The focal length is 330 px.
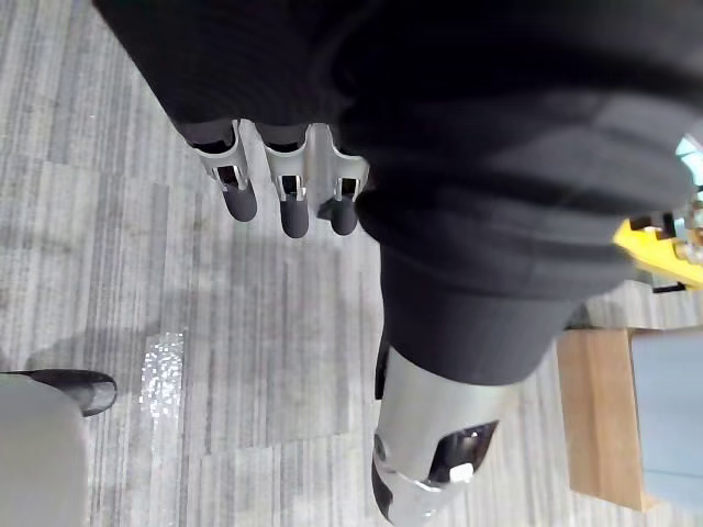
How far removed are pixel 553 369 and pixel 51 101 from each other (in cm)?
142.5

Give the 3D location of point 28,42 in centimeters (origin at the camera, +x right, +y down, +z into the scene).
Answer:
(-53.3, -37.8, 52.2)

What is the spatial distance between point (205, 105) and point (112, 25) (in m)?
0.02

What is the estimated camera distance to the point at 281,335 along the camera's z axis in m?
0.64

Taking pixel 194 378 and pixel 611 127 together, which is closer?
pixel 611 127

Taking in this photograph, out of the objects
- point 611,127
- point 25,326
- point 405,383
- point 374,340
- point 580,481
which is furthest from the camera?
point 580,481

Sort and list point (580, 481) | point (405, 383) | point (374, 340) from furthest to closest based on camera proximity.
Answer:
point (580, 481), point (374, 340), point (405, 383)

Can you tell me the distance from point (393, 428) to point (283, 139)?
11.3cm

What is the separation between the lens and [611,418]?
1092 mm

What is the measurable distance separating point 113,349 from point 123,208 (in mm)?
230

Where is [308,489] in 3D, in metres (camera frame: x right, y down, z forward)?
(-0.094, 0.399, 0.624)

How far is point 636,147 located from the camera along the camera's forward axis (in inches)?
2.09

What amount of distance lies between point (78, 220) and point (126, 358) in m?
0.23

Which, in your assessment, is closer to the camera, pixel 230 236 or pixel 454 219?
pixel 454 219

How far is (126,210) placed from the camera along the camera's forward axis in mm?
556

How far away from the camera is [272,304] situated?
0.64 metres

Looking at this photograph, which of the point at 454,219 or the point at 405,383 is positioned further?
the point at 405,383

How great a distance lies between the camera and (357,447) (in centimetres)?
68.5

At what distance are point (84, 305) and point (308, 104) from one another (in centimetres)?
60.5

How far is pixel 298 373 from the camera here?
2.112 feet

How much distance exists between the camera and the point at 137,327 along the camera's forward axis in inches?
21.21

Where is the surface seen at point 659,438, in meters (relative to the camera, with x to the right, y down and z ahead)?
(0.890, 0.481, 0.972)

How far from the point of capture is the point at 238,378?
594mm
